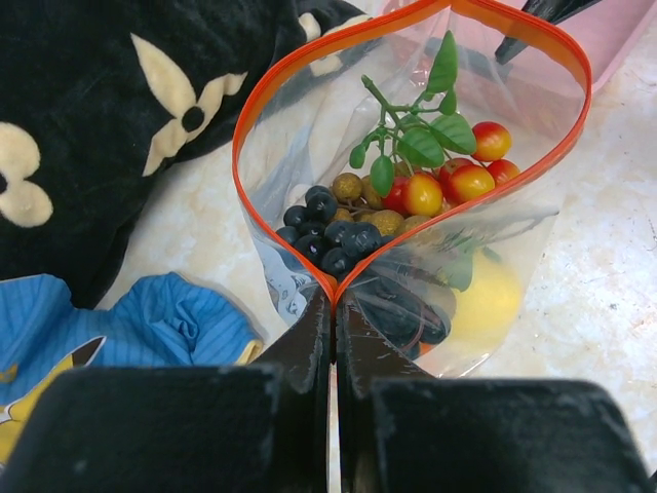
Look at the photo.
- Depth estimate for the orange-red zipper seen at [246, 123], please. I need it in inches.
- about 7.1 in
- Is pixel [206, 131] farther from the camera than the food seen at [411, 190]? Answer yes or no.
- yes
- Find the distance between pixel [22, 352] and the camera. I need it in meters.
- about 0.358 m
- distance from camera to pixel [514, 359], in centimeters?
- about 32.8 cm
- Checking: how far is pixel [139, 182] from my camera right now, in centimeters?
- about 43.6 cm
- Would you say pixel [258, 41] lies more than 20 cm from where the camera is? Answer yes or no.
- yes
